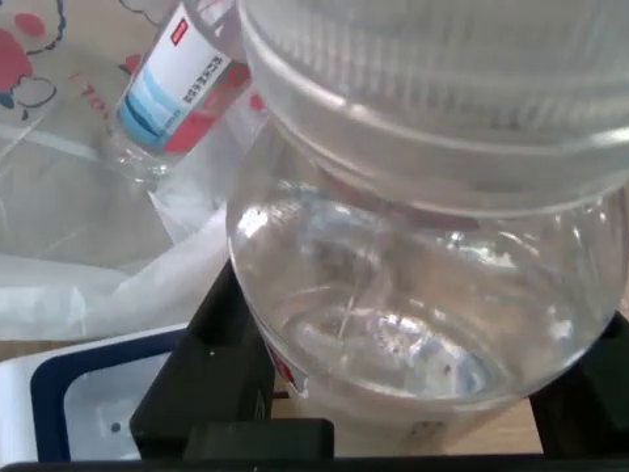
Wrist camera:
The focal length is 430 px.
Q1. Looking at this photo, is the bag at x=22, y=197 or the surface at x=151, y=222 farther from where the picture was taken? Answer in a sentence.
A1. Between the surface at x=151, y=222 and the bag at x=22, y=197, the one that lies farther from the camera is the surface at x=151, y=222.

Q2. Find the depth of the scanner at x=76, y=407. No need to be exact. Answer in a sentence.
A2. The scanner at x=76, y=407 has a depth from the camera of 20 cm.

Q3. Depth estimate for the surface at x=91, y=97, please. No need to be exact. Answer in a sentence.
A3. The distance between the lens and the surface at x=91, y=97 is 33 cm.

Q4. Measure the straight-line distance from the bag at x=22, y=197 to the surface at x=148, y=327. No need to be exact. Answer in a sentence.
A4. The distance from the bag at x=22, y=197 to the surface at x=148, y=327 is 12 cm.

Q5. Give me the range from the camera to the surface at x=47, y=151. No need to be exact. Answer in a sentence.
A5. Looking through the camera, the surface at x=47, y=151 is about 30 cm away.

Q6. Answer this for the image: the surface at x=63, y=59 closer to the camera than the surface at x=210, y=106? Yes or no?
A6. no

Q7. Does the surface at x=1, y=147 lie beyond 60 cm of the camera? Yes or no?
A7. no

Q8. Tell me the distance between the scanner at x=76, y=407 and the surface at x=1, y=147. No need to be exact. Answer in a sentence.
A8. The scanner at x=76, y=407 and the surface at x=1, y=147 sit about 18 cm from each other.

